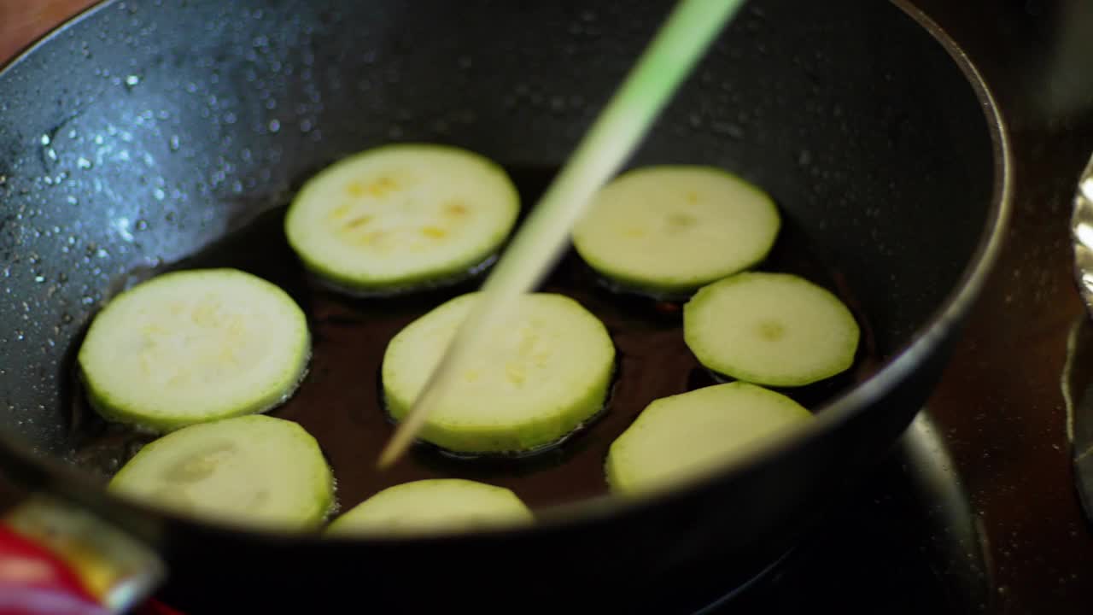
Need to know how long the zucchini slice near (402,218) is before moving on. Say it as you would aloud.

Fifty-seven millimetres

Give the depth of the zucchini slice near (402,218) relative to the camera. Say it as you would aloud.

Four hundred one millimetres

